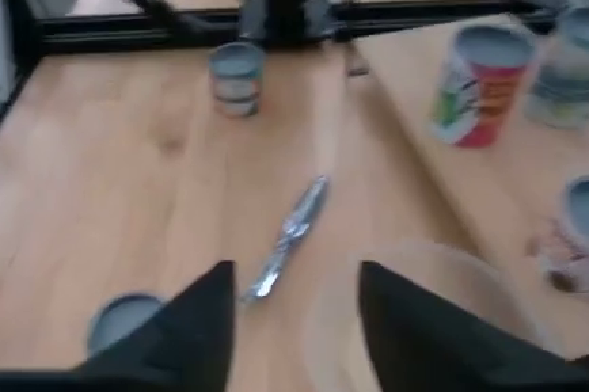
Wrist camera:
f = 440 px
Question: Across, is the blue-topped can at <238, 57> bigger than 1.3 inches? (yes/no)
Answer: Yes.

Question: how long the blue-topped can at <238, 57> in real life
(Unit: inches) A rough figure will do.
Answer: 3 inches.

